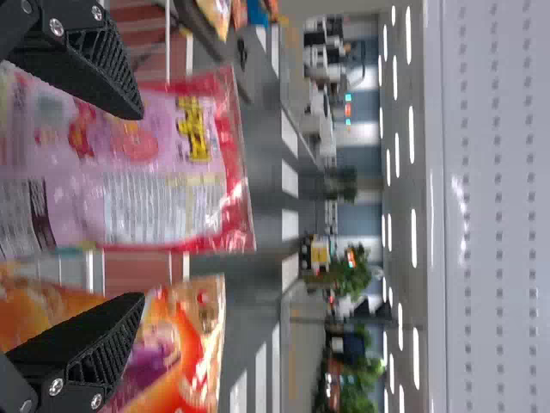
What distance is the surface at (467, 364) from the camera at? 27.5 cm.
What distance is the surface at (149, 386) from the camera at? 25.2 cm.
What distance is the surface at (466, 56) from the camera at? 28.4 cm.
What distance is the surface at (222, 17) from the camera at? 110.7 cm.
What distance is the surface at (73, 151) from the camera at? 23.3 cm.
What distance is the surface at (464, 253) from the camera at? 27.9 cm.
